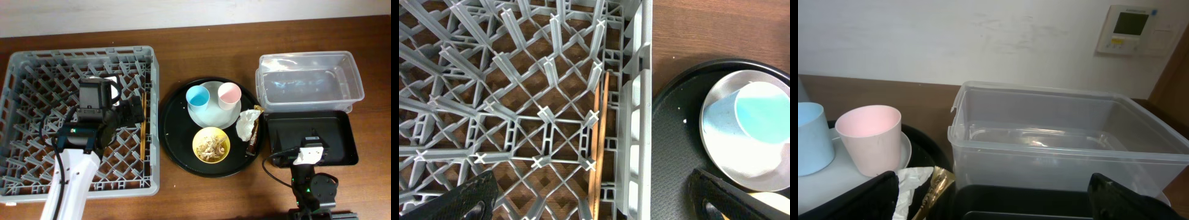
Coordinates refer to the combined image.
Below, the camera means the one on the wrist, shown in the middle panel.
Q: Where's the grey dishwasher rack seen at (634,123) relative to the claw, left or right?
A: Right
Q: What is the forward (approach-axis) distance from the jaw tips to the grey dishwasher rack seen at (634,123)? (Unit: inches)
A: 5.4 in
